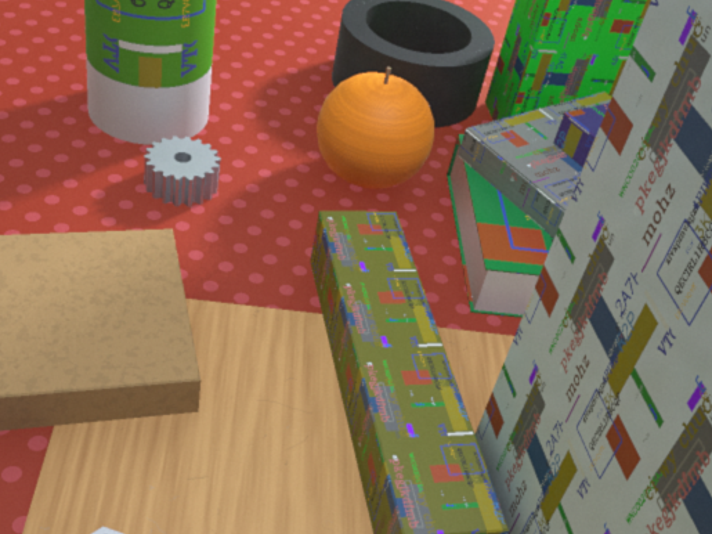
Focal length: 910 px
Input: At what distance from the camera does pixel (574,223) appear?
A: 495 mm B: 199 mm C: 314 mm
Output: C: 314 mm
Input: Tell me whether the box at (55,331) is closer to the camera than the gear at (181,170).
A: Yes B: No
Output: A: Yes
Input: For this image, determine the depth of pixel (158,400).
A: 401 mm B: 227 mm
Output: A: 401 mm
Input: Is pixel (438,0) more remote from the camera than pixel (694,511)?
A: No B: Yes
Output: B: Yes
